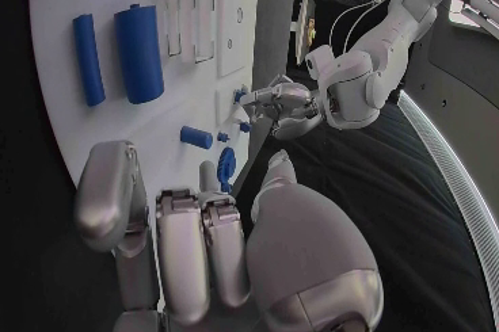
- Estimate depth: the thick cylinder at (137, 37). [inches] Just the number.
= 3.8
